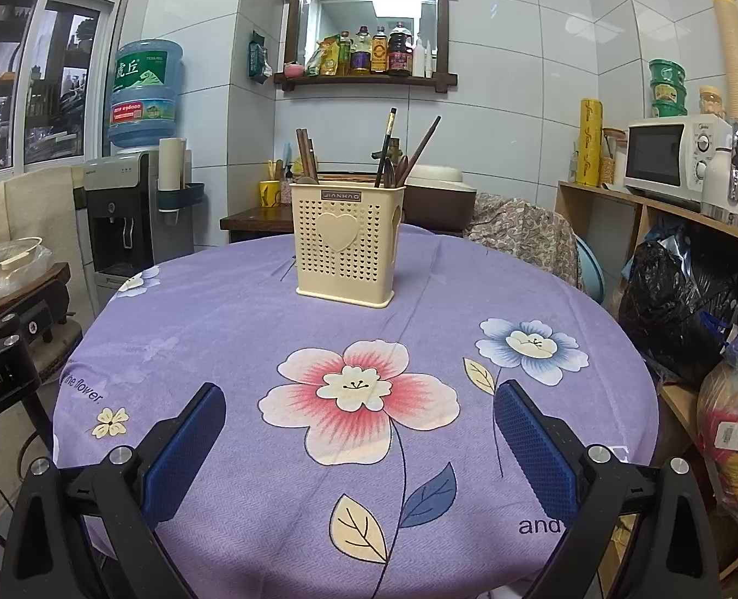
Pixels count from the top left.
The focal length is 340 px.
Query: Estimate the real-world distance between the purple floral tablecloth at column 229, row 330 and the spot at column 523, row 154. Use cm. Digits only.
Result: 137.2
Query: What distance separates the purple floral tablecloth at column 229, row 330 from the camera (cm)? Digits only.
Result: 36.6
Query: Report the depth value at the cream perforated utensil holder at column 346, row 242. Use cm. Digits only.
Result: 41.9
Query: which of the spot at column 289, row 447 and the spot at column 523, row 154 does the camera see from farther away
Result: spot at column 523, row 154
Query: How far does the camera sit from the spot at column 340, row 480 (cm)? Digits only.
Result: 19.6
Query: Which of the two, the spot at column 261, row 314 or the spot at column 252, row 546, is further from the camera?
Result: spot at column 261, row 314
Query: Based on this photo, what's the distance between the spot at column 345, row 470 and the cream perforated utensil holder at column 346, row 242 (cm)? Digits only.
Result: 28.4
Query: Length of the straight line joining the spot at column 289, row 447 and the spot at column 340, row 480 (cm)? Digits only.
Result: 4.7
